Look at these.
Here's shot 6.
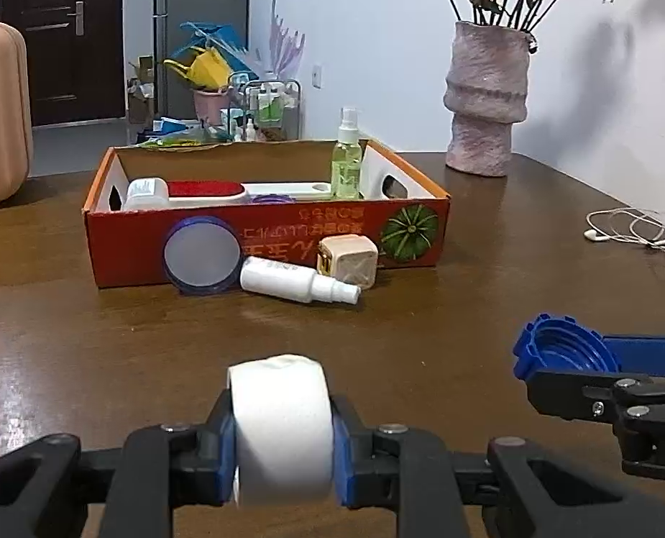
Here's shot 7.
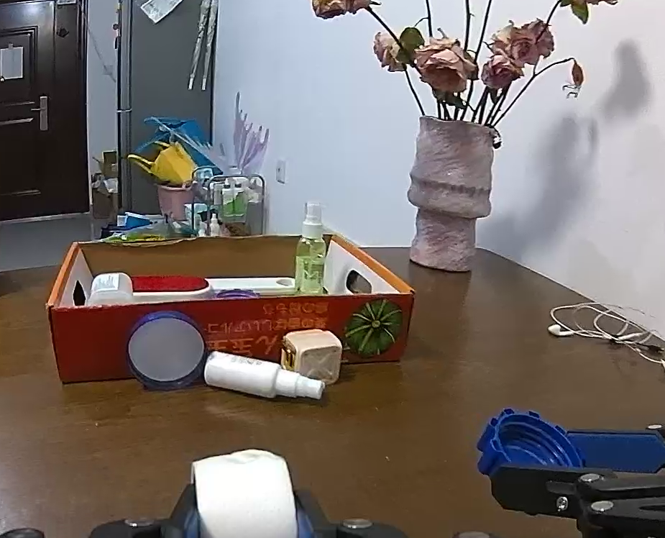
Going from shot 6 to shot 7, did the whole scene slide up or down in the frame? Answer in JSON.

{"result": "down"}

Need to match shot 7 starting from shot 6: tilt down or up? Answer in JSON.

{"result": "up"}

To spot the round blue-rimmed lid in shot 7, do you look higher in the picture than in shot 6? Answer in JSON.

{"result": "no"}

